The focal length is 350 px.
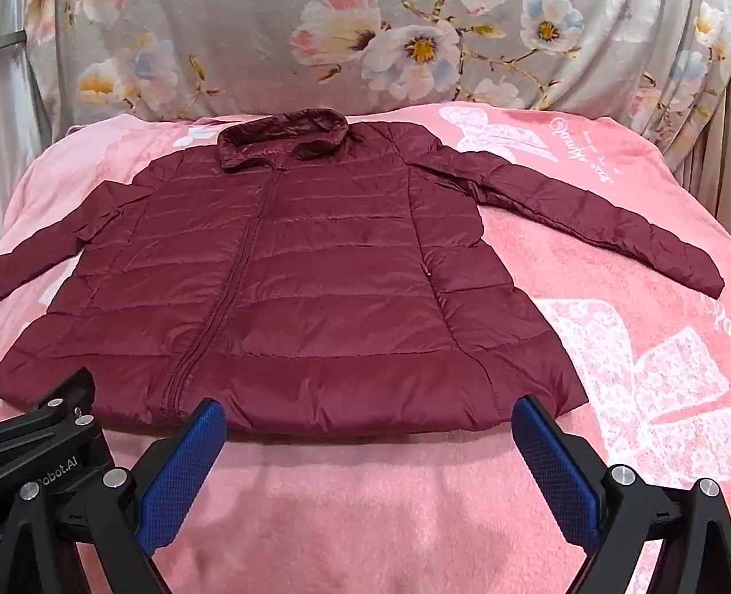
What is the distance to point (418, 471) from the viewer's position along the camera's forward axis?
0.627 ft

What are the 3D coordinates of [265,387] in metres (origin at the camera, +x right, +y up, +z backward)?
(-0.057, -0.051, -0.193)

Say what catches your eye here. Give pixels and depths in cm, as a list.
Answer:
- grey flowered cloth [367,20]: 53.2 cm
- dark red quilted jacket [275,284]: 28.7 cm
- pink blanket [367,537]: 16.2 cm

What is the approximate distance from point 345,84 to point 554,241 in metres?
0.546

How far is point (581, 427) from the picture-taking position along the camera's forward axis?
203 millimetres

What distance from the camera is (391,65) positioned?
2.056 feet

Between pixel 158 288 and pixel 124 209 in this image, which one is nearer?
pixel 158 288

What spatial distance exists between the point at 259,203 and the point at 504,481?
1.281 ft

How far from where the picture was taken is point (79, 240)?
0.376 meters

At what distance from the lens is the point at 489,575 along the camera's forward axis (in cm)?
13.9

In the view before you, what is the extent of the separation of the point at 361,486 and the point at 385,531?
0.031m

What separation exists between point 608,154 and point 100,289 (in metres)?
0.939

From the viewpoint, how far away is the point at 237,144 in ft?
1.859

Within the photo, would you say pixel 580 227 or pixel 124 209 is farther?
pixel 124 209

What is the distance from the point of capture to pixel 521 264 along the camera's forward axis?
1.108 ft

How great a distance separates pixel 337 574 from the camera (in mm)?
145

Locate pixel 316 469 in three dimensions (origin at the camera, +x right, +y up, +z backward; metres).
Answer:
(-0.029, -0.102, -0.192)

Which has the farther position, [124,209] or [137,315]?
[124,209]
